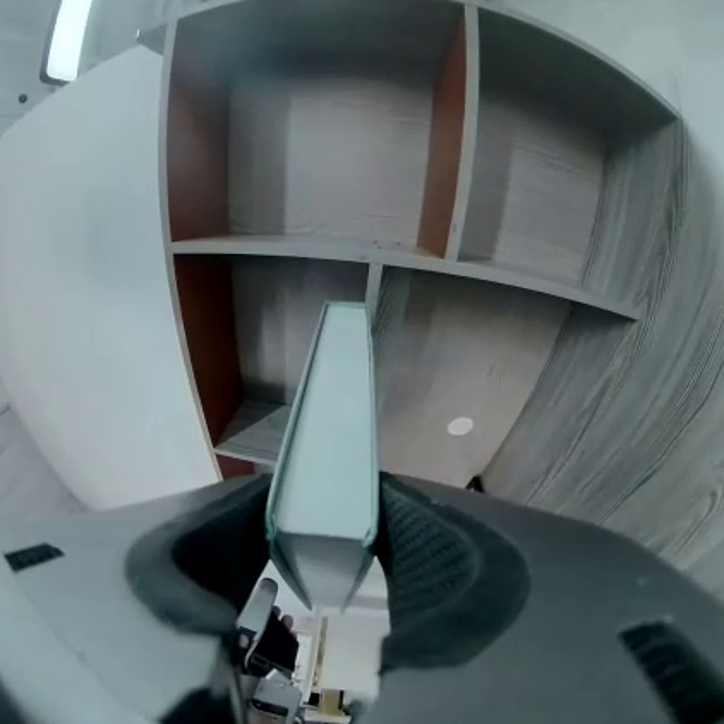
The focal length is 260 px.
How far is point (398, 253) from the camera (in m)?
0.213
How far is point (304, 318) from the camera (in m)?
0.394
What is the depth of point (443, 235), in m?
0.210
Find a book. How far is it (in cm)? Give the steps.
Pixel: (330, 414)
Endpoints: (278, 459), (376, 459)
Apparent size = 376 - 278 = 98 px
Real size ≈ 3.8 cm
Depth = focal length · real size / apparent size = 260 · 3.8 / 98 = 10.1 cm
